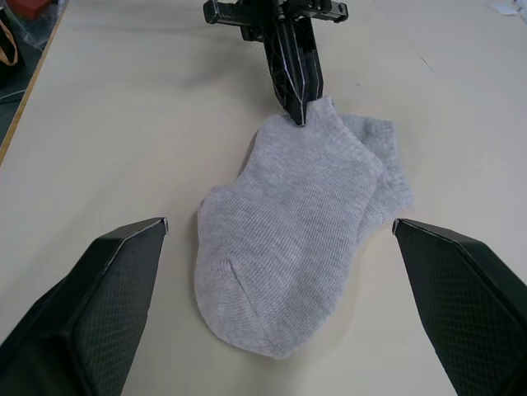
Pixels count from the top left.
1. Estimate the grey sock near (278, 230)'s real width, not how big it looks in the image.
Options: 57 mm | 39 mm | 83 mm | 27 mm
83 mm
2. How far is the grey sock near (278, 230) from where the picture was taken?
Options: 339 mm | 164 mm
164 mm
